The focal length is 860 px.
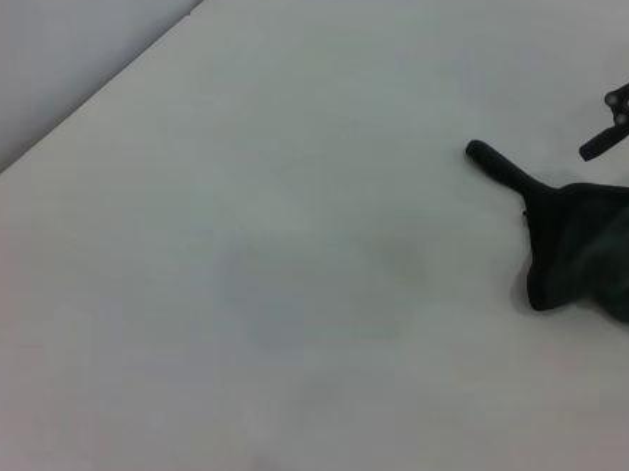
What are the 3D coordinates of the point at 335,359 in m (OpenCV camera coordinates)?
(0.010, 0.058, 0.404)

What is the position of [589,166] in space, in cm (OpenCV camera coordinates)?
(16.2, -4.1, 51.4)

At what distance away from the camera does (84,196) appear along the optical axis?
452 millimetres

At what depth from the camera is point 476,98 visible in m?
0.543

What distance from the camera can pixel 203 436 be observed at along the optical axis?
0.372 m

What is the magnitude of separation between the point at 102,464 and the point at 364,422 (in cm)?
11.3

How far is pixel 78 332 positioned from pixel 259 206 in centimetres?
11.8

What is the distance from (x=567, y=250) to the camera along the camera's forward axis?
1.488 feet

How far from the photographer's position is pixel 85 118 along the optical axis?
0.490 meters

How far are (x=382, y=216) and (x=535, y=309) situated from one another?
0.093 metres

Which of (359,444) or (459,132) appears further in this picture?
(459,132)

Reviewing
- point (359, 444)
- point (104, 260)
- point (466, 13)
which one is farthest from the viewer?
point (466, 13)

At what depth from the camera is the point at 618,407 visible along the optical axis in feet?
1.334

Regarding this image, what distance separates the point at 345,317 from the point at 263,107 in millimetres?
157

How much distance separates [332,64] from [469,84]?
0.288ft

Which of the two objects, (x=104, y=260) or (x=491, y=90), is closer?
(x=104, y=260)

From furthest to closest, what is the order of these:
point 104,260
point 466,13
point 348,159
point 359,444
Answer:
point 466,13
point 348,159
point 104,260
point 359,444

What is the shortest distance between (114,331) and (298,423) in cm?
9.6

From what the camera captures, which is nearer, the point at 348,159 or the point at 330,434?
the point at 330,434

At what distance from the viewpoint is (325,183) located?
0.479 meters

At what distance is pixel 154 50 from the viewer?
53.8 centimetres

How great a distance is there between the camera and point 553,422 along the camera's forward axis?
1.303 feet

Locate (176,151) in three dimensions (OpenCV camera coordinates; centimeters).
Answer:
(-7.7, -4.8, 48.2)
